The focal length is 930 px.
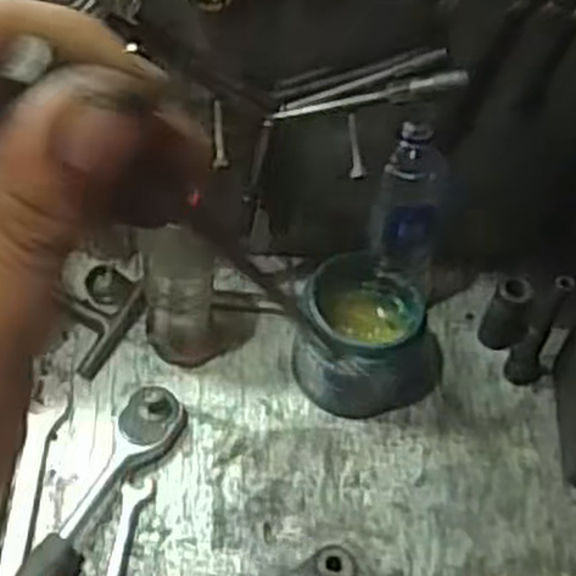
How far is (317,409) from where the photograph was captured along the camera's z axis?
2.507ft

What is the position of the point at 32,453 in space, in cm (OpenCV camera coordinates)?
(-19.6, 12.7, 71.0)

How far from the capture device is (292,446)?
29.28 inches

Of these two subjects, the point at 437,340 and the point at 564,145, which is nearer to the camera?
the point at 564,145

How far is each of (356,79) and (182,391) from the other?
29.3 centimetres

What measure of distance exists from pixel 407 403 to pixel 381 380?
0.057m

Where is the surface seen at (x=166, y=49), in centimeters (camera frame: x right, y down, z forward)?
(-7.9, -15.6, 59.5)

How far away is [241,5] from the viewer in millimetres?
609

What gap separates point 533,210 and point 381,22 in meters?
0.239

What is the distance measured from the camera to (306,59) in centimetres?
64.2

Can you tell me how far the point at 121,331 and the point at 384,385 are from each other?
22.5cm

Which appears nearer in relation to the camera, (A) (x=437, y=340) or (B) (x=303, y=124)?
(B) (x=303, y=124)

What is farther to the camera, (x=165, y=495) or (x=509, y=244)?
(x=509, y=244)

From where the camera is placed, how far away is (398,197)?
70.4cm

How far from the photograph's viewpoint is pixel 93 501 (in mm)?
701

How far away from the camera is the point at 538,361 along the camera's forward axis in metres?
0.789

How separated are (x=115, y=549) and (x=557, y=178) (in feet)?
1.431

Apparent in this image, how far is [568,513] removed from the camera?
736mm

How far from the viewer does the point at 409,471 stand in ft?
2.428

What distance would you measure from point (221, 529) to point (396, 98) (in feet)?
1.102

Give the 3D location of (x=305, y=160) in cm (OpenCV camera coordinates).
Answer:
(1.2, -9.9, 72.1)
